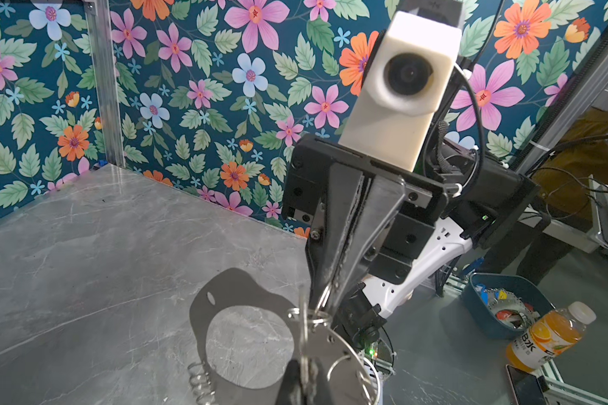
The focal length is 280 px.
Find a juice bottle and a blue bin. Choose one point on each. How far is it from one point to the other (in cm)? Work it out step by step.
Juice bottle: pixel (559, 328), depth: about 58.4 cm
Blue bin: pixel (520, 286), depth: about 81.3 cm
Offset in the image plane: about 9.4 cm
Depth offset = 81.3 - 58.4 = 22.9 cm
Total distance = sqrt(offset in the image plane^2 + depth offset^2) = sqrt(9.4^2 + 22.9^2) = 24.8 cm
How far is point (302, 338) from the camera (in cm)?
9.9
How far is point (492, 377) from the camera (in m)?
0.631
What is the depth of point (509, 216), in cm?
43.0
